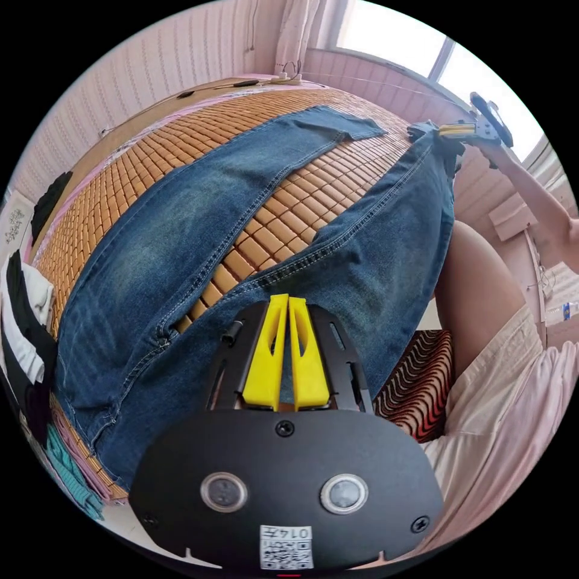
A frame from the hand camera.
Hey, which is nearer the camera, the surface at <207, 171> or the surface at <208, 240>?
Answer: The surface at <208, 240>
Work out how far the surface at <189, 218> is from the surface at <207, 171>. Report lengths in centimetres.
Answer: 15.0 cm
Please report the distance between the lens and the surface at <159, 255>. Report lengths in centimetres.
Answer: 24.2 cm
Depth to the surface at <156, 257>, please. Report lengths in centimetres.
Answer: 24.0 cm
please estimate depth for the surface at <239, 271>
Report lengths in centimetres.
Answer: 26.0 cm
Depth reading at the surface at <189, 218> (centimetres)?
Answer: 26.7 cm
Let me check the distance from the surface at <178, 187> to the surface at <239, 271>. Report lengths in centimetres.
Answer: 27.1 cm
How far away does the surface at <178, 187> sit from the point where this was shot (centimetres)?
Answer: 28.4 cm
